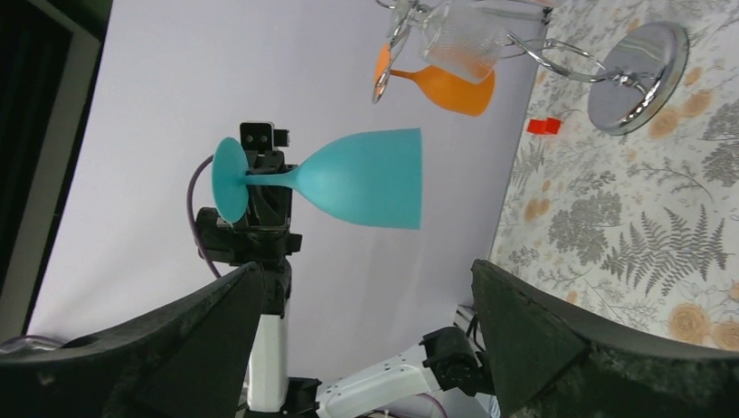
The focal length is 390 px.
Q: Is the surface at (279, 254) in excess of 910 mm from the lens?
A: No.
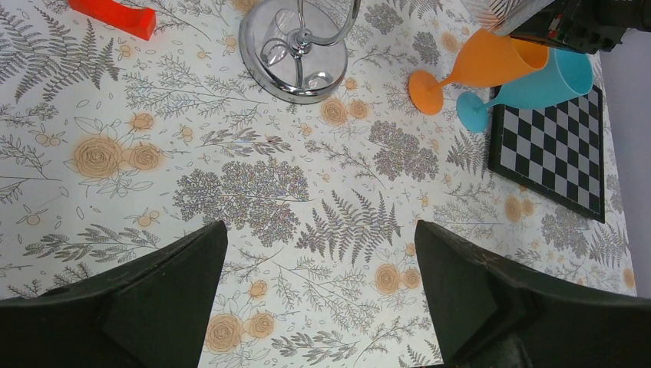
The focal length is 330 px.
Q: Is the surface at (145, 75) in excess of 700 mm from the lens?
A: No.
